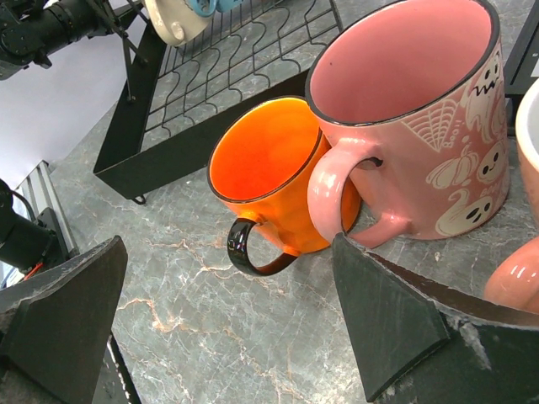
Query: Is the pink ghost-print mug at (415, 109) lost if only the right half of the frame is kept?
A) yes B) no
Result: B
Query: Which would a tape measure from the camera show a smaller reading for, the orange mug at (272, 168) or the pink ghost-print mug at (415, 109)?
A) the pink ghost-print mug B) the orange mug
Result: A
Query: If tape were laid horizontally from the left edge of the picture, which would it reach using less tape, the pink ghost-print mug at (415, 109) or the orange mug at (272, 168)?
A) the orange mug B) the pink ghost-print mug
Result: A
